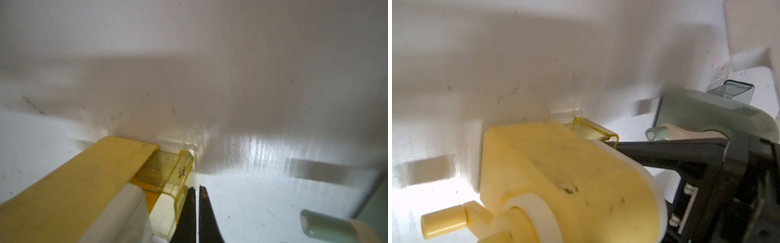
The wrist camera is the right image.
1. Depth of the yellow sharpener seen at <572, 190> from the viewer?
About 0.098 m from the camera.
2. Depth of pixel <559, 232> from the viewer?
About 0.088 m from the camera.
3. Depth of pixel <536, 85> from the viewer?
About 0.146 m from the camera.
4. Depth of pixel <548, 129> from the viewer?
About 0.143 m from the camera.
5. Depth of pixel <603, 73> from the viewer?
About 0.185 m from the camera.
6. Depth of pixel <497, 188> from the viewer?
About 0.123 m from the camera.
